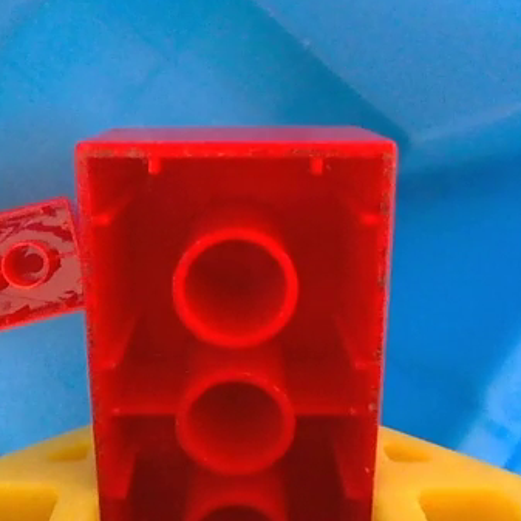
To center the red lego at (192, 439) on the tool axis, the gripper moves zero centimetres left and two centimetres up.
The red lego at (192, 439) is at a depth of seven centimetres.
